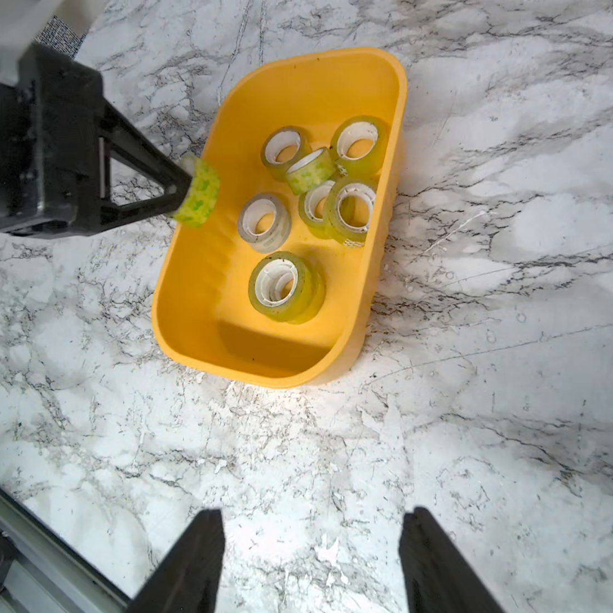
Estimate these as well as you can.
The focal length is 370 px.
What's the lateral misalignment of the tape roll near [267, 240] relative to the jaws? Reply in plain English. Answer: Something like 0.042 metres to the left.
Along the approach direction, how far must the gripper still advance to reach the tape roll near [267, 240]? Reply in plain English. Answer: Roughly 0.258 metres.
Up or down in the image to point at the yellowish-green roll near [315, 167]? Reply in plain English. Answer: Shift up, then it points at the yellowish-green roll near [315, 167].
How far in front of the tool tip does the yellowish-green roll near [315, 167] sit along the tool axis, ignoring sideways offset? Reply in plain English. Answer: Around 0.264 metres forward.
